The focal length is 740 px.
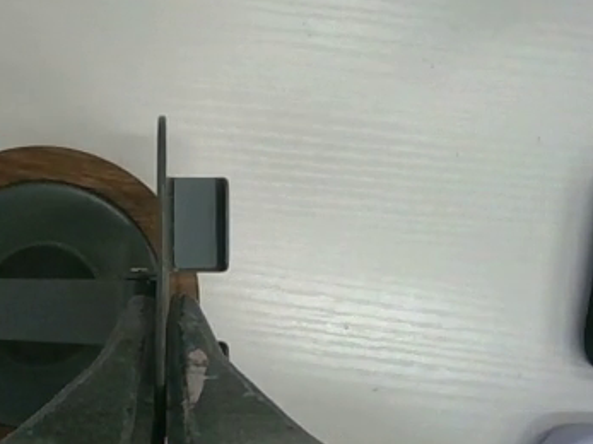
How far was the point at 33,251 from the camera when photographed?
0.200 m

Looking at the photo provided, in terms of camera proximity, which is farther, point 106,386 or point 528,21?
point 528,21

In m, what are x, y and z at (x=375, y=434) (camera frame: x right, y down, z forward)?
(0.025, 0.071, 0.253)

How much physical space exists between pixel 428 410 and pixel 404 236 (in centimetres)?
6.0

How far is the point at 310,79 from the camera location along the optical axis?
234mm

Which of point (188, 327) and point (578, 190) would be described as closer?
point (188, 327)

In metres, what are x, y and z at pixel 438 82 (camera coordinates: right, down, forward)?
(0.044, -0.044, 0.245)

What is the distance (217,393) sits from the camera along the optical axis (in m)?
0.093

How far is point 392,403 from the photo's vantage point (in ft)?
0.831

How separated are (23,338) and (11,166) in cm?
5.3

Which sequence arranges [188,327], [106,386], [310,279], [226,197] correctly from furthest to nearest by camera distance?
1. [310,279]
2. [226,197]
3. [188,327]
4. [106,386]

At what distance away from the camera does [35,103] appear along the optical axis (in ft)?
0.699

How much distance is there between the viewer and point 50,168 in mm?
206

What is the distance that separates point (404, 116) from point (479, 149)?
0.028 meters

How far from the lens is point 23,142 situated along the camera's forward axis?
213 millimetres

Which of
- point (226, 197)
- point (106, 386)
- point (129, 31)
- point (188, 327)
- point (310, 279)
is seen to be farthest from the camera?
point (310, 279)

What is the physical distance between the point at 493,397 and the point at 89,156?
15.6 centimetres

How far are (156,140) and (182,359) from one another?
129 mm

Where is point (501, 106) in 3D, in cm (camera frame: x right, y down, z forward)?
(6.4, -3.7, 25.1)

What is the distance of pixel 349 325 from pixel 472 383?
48 millimetres

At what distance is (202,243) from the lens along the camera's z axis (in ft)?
0.622

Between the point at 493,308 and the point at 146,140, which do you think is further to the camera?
the point at 493,308

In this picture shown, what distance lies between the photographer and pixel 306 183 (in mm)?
237
